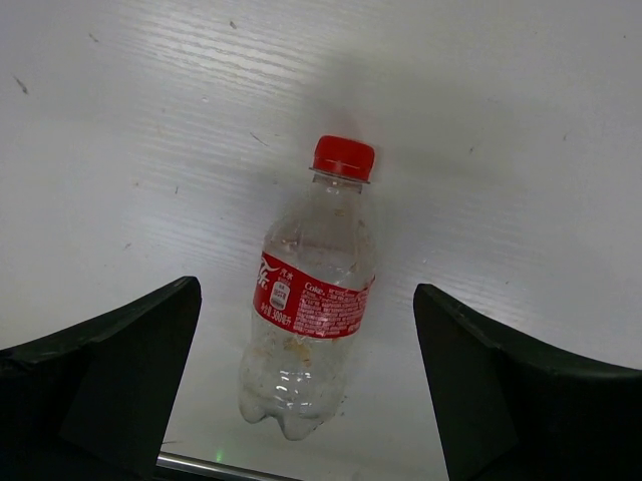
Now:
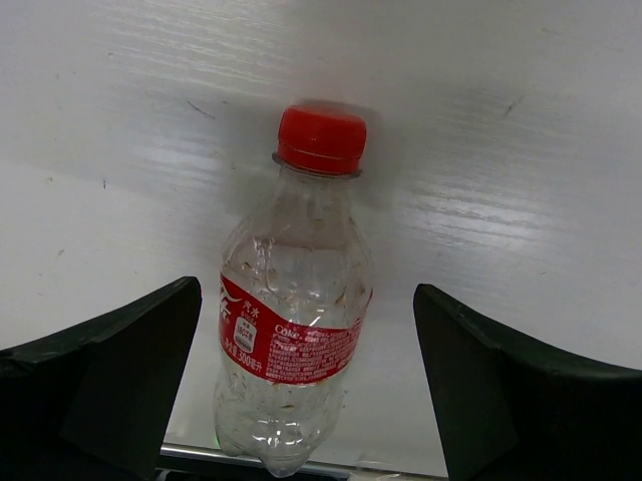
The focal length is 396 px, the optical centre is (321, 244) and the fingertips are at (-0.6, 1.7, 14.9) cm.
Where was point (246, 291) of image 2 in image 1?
[283, 261]
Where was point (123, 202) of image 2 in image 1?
[189, 206]
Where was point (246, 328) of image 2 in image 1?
[281, 289]
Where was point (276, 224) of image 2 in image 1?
[308, 213]
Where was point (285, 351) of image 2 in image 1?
[311, 305]
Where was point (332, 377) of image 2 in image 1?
[343, 339]
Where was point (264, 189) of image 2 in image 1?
[301, 194]
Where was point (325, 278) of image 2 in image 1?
[342, 252]
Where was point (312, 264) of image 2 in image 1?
[333, 242]
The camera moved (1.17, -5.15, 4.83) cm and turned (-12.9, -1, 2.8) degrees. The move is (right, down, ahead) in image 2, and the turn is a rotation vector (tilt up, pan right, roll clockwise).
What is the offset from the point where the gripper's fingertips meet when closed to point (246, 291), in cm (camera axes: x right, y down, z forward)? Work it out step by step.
Same point in image 1: (283, 261)
Lens distortion: small
Without the rotation = (283, 261) rotated by (12.9, 1, -2.8) degrees = (288, 173)
Disparity in y = 173 - 291 = -118 px
Pixels from centre = 173 - 244 = -71 px
Depth = (focal length * move down - pixels from centre * move ahead) / disparity = (396 * (-5.15) - (-71) * 4.83) / (-118) = (-2039.4 - (-342.93)) / (-118) = -1696.47 / (-118) = 14.4 cm
Right of the camera = (x - centre x) * depth / focal length = (246 - 321) * 14.4 / 396 = -2.7 cm
Down from the camera = (y - centre y) * depth / focal length = (291 - 244) * 14.4 / 396 = 1.7 cm
Offset = (right, down, depth) - fingertips = (-2.7, 1.7, 14.4) - (-0.6, 1.7, 14.9) = (-2.1, 0.0, -0.5) cm
Would closing now pinch that exact spot? maybe
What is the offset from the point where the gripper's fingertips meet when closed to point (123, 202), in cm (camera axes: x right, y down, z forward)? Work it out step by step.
Same point in image 1: (189, 206)
Lens distortion: small
Without the rotation = (189, 206) rotated by (12.9, 1, -2.8) degrees = (187, 120)
Disparity in y = 120 - 202 = -82 px
Pixels from centre = 120 - 244 = -124 px
Depth = (focal length * move down - pixels from centre * move ahead) / disparity = (396 * (-5.15) - (-124) * 4.83) / (-82) = (-2039.4 - (-598.92)) / (-82) = -1440.48 / (-82) = 17.6 cm
Right of the camera = (x - centre x) * depth / focal length = (123 - 321) * 17.6 / 396 = -8.8 cm
Down from the camera = (y - centre y) * depth / focal length = (202 - 244) * 17.6 / 396 = -1.9 cm
Offset = (right, down, depth) - fingertips = (-8.8, -1.9, 17.6) - (-0.6, 1.7, 14.9) = (-8.2, -3.6, 2.7) cm
Would closing now pinch that exact spot? no
